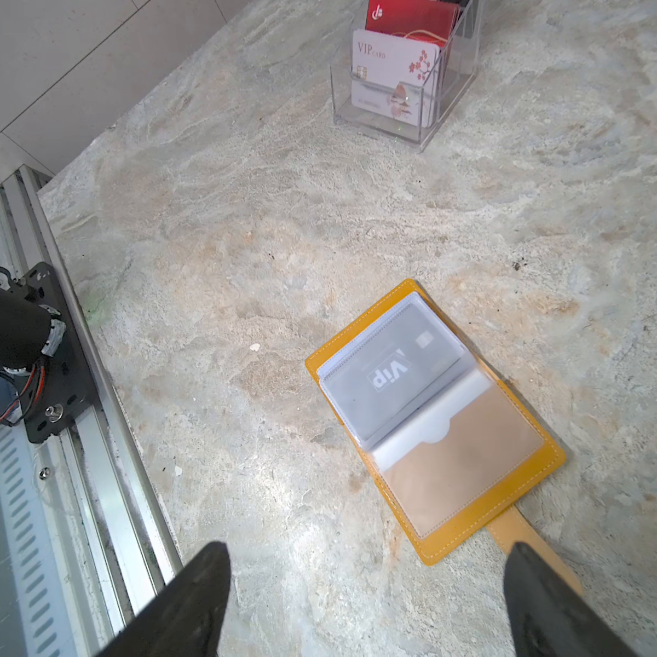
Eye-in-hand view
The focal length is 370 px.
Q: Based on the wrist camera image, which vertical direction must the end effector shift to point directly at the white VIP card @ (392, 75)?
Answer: up
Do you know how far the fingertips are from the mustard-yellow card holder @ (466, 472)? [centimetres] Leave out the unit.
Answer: 15.4
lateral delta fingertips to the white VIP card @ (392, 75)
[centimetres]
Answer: 3.4 right
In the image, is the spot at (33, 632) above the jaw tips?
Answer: no
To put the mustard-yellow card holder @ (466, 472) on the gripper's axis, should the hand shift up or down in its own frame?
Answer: down
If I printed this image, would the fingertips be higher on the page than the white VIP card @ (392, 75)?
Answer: no
